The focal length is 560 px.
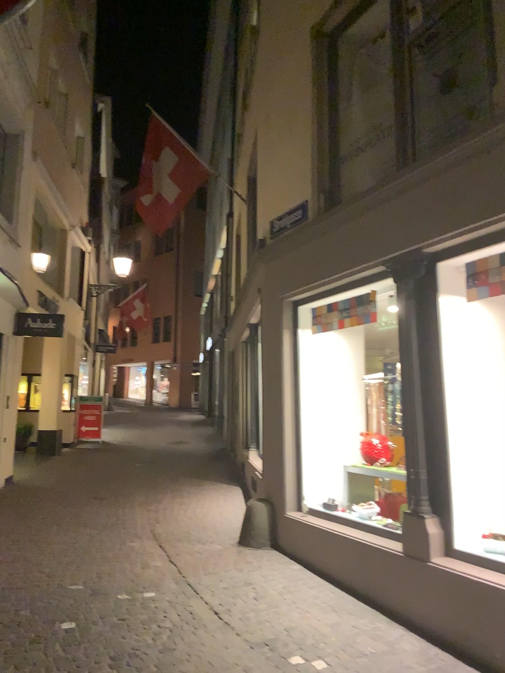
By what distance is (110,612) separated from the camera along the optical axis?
4012mm

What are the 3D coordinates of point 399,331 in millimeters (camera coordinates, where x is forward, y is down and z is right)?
(4500, 16, 1193)

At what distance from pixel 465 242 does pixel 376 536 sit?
7.99ft

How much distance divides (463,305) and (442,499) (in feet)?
4.89

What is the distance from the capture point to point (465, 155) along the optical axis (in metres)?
3.78

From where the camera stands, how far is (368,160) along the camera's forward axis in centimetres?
493

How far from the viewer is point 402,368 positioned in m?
4.42

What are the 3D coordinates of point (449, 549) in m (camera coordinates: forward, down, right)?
(4.02, 1.58, 1.43)

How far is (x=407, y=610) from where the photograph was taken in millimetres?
4043

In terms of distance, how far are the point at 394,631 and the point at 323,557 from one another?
106 centimetres

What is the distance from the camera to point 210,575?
4832 millimetres

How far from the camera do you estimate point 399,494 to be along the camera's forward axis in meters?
4.92

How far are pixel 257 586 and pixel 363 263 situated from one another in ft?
9.41

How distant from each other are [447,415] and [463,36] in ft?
9.13

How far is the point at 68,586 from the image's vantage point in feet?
14.6

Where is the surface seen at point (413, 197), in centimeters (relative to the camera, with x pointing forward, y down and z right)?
(428, -101, 123)

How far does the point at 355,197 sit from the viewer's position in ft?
16.1
